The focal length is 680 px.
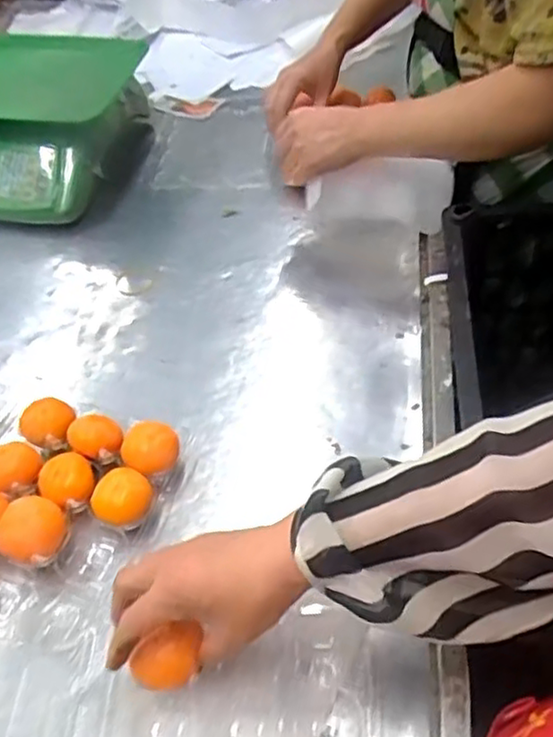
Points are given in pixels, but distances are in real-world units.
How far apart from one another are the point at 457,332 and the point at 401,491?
0.305 m

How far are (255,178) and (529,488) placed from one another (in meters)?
0.671

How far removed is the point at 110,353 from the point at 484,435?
1.507ft

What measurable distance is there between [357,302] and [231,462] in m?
0.265

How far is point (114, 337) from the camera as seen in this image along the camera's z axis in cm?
75.0

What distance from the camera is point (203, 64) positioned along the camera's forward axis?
3.911 ft

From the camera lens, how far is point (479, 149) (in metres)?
0.684

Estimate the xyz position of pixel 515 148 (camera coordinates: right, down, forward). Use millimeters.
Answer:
(235, -216, 679)

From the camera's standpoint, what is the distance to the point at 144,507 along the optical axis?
1.858ft

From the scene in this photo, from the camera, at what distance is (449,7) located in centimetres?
73.9

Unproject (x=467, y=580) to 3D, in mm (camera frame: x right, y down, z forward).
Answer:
(113, 125, 398)

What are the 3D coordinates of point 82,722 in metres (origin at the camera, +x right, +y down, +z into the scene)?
(-0.134, 0.244, 0.460)

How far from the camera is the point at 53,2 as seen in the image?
138.6 centimetres

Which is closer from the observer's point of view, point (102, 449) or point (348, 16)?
point (102, 449)

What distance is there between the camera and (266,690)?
46.5 cm

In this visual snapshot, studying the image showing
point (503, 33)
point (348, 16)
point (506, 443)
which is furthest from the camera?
point (348, 16)

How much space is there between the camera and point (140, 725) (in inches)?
18.27

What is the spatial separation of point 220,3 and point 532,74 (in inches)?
32.13

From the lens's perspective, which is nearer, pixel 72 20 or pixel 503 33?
pixel 503 33

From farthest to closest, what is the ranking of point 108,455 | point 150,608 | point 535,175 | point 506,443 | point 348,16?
1. point 348,16
2. point 535,175
3. point 108,455
4. point 150,608
5. point 506,443

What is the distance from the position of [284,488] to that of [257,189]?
1.513 ft

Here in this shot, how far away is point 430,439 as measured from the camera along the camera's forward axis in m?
0.610

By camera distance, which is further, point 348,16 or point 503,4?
point 348,16
